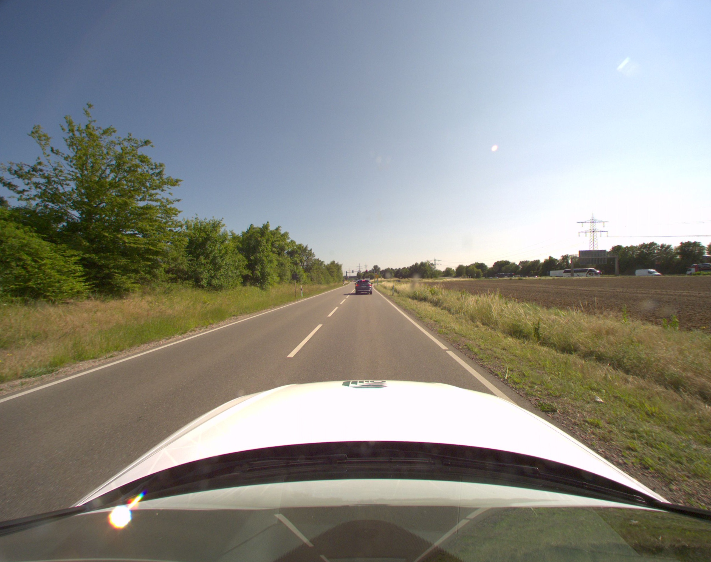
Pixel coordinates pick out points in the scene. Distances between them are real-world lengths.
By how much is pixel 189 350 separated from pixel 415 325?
6304 millimetres

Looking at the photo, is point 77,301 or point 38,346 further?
point 77,301

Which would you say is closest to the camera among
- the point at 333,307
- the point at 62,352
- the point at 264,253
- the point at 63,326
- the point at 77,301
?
the point at 62,352

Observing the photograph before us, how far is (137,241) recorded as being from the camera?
10.4m

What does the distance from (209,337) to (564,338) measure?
8758 mm

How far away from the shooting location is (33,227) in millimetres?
8622

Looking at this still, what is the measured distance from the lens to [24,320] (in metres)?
6.77

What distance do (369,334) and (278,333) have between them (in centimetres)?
272

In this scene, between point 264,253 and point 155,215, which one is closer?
point 155,215

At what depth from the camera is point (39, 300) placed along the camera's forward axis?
26.1ft

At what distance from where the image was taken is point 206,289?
16137mm

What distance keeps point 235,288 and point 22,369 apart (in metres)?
13.6

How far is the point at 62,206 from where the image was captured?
9.61 meters

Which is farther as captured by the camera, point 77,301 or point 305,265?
point 305,265

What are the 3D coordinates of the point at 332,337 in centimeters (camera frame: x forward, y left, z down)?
(701, 73, 152)

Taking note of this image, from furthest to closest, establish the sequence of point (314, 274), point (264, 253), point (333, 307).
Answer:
point (314, 274) → point (264, 253) → point (333, 307)

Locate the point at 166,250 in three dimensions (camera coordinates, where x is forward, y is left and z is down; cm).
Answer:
(1317, 962, -139)

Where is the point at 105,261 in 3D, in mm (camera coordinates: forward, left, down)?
(9789, 9379, -632)

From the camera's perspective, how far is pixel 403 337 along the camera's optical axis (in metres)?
6.98

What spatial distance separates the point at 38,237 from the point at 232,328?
6461mm

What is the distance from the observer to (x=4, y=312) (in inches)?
268

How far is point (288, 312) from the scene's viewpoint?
506 inches

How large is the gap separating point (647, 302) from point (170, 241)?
24992 mm
